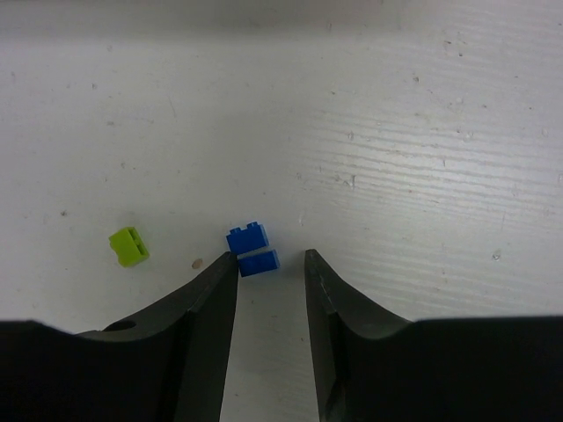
distance from camera to the yellow-green brick @ 130,244 (millimetres)	155
depth of the point at 83,260 (millimetres)	165
distance camera to the point at 136,16 (millimetres)	164
viewer distance to the point at 452,12 (millimetres)	148
Distance (the point at 267,214, the yellow-green brick @ 130,244) (millimetres)	63
Euclidean distance the point at 83,260 to the point at 207,248 (millimetres)	62
